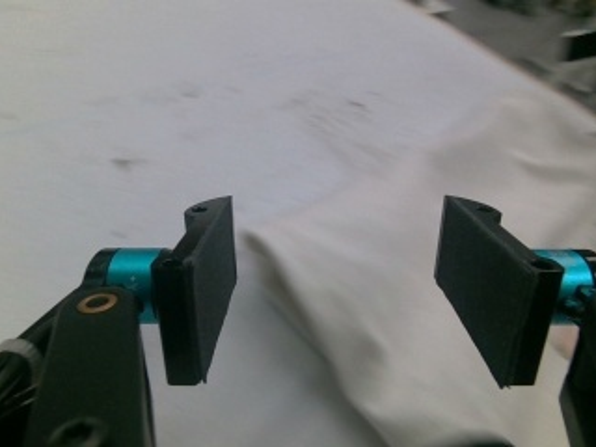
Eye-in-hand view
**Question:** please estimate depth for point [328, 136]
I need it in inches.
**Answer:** 10.4

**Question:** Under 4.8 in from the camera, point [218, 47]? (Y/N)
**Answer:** N

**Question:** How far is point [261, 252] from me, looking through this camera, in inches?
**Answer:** 7.2

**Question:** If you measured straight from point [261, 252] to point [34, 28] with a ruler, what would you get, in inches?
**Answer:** 8.0

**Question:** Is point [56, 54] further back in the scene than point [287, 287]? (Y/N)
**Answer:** Y

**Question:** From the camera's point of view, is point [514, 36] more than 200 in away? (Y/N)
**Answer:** N

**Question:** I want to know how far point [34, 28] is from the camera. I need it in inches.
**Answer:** 9.6

